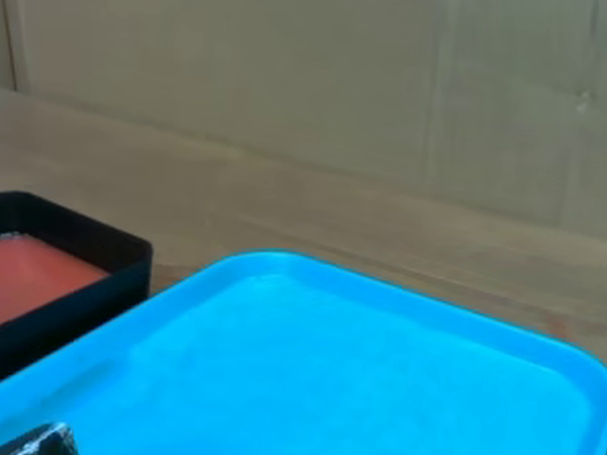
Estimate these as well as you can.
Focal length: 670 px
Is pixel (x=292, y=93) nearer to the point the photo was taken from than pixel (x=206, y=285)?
no
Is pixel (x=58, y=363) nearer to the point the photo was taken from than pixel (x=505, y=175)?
yes
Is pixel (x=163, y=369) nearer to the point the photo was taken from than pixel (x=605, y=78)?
yes
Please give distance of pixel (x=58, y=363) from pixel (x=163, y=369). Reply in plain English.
It's about 6 cm.
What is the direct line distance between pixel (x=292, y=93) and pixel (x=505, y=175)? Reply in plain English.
Estimated: 26 cm.
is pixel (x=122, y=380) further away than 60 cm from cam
no
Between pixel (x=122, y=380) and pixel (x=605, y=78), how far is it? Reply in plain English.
approx 44 cm
